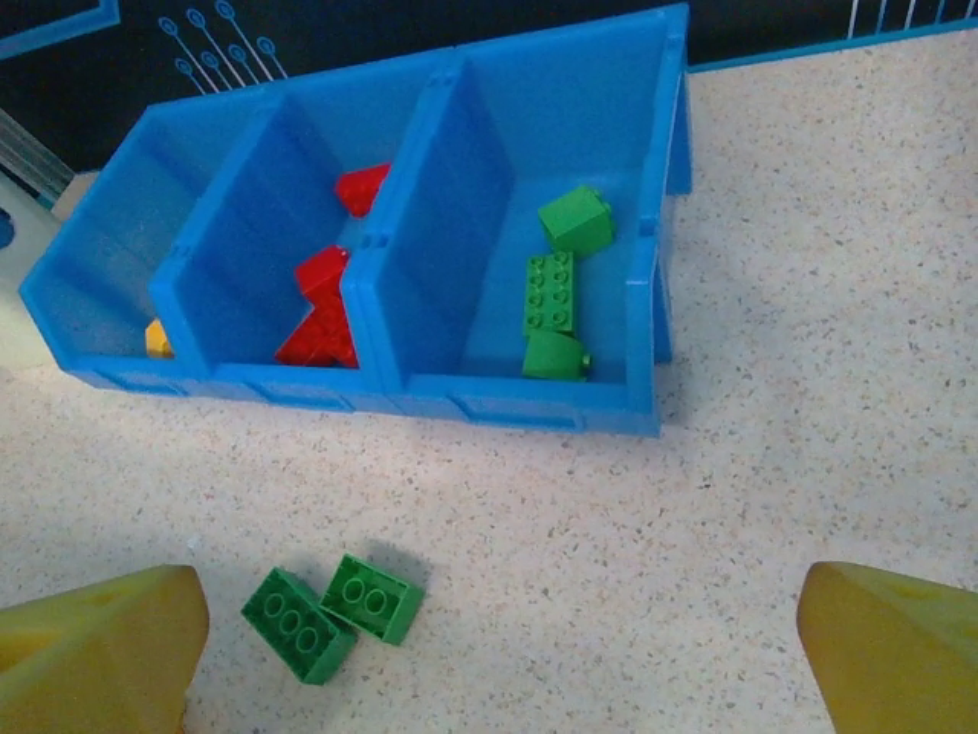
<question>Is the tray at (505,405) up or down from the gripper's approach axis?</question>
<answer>down</answer>
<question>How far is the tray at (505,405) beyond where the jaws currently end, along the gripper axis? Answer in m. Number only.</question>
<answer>0.219</answer>
